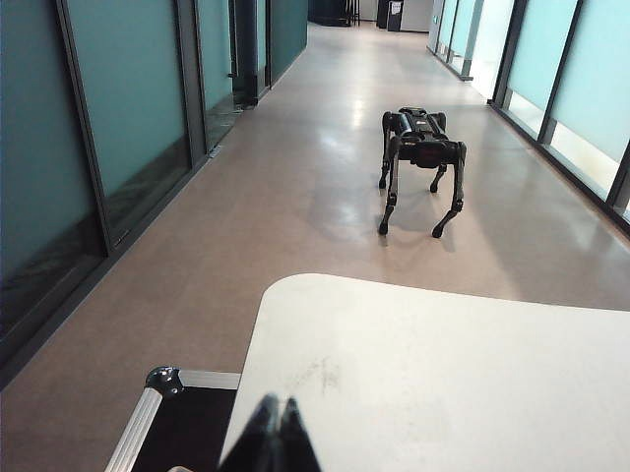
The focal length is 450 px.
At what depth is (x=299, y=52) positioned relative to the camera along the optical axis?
601.9cm

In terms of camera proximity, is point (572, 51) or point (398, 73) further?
point (398, 73)

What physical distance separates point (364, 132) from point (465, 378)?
10.709ft

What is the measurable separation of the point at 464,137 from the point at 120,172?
101.64 inches

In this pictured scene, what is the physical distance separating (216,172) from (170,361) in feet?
4.897

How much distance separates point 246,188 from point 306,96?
2271mm

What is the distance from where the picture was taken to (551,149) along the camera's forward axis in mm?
3080

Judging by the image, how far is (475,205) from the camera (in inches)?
94.35

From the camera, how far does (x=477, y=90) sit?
5.012 m

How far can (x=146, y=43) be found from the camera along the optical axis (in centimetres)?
186.3

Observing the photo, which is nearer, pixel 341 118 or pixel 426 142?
pixel 426 142

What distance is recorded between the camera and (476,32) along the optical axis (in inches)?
203.88

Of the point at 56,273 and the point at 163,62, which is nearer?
the point at 56,273

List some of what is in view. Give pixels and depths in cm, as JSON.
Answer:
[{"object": "black metal-edged case", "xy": [168, 417], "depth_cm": 55.4}]

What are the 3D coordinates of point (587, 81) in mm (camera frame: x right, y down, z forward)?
(1573, -933, 2676)

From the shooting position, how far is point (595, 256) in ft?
6.491

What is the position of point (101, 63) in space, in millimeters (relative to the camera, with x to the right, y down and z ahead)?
(-771, -606, 1563)

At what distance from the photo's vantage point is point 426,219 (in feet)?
7.256
